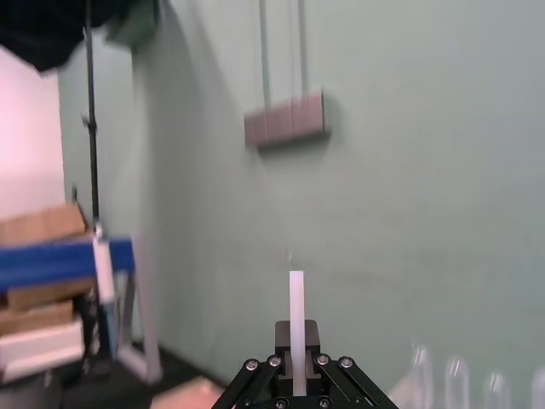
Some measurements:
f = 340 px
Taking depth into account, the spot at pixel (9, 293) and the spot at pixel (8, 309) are ten centimetres apart.
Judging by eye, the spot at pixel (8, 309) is one hundred fifty-four centimetres from the camera.
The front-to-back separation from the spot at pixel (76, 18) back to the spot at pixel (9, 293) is forty-nine centimetres.
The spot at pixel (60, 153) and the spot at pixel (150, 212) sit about one hundred fifty-four centimetres from each other.
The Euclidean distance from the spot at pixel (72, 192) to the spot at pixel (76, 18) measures one hundred sixty centimetres.
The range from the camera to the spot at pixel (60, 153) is two hundred forty-four centimetres.
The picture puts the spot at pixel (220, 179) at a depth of one hundred five centimetres.
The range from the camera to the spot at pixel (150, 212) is one hundred forty centimetres.
